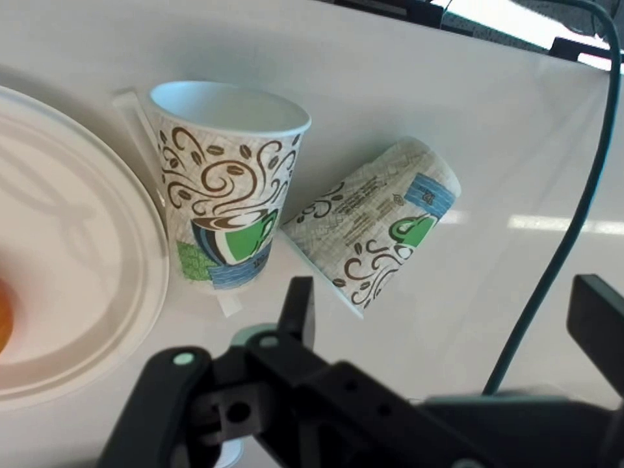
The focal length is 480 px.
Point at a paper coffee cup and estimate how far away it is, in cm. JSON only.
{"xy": [229, 189], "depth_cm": 25.2}
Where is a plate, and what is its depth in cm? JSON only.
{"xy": [86, 168], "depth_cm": 29.3}
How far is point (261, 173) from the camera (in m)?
0.254
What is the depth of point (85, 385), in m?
0.348
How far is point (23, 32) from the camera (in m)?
0.264
